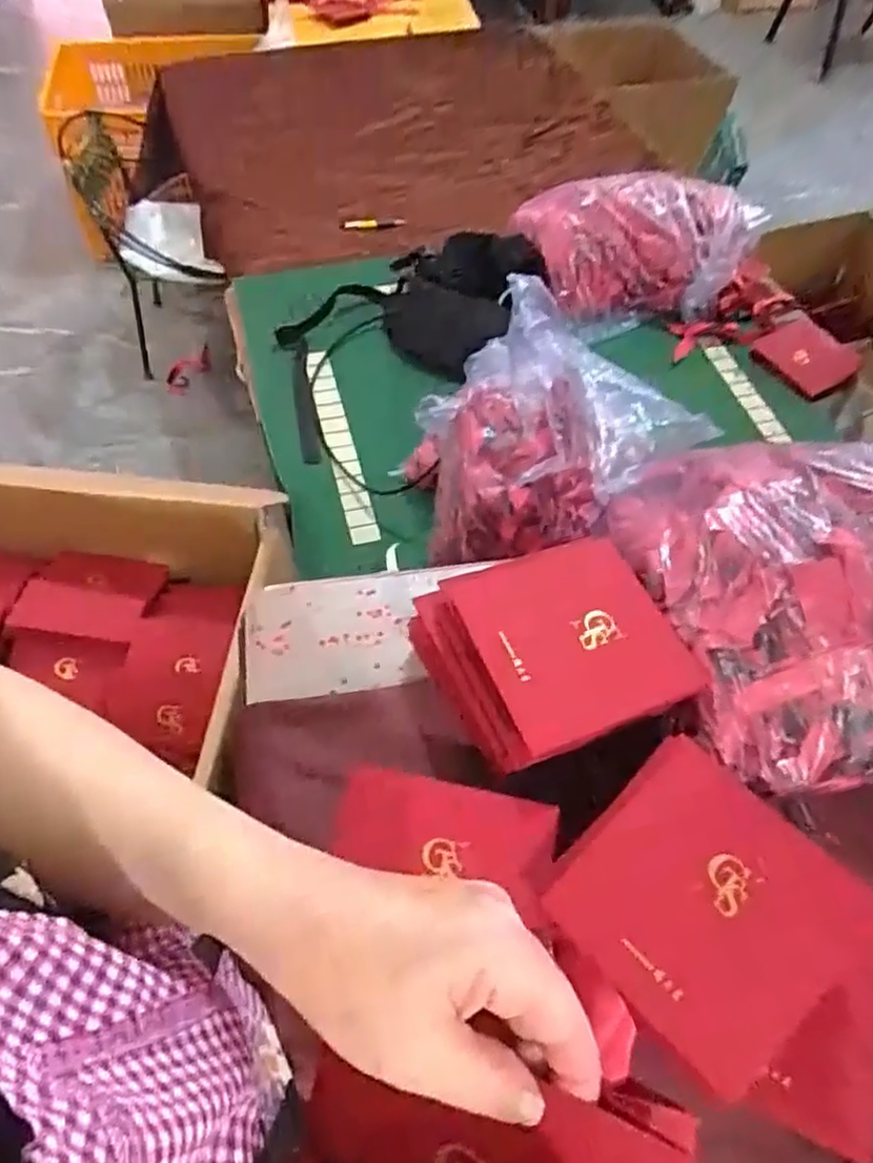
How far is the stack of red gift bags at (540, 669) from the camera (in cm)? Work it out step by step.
Edge pixels: (443, 692), (655, 605)
Actual span ≈ 17.2 cm
Span in pixels = √((655 − 443)² + (692 − 605)²) = 229 px
Focal length ≈ 760 px
Distance from the camera = focal length × actual span / span in pixels = 760 × 17.2 / 229 = 57.1 cm
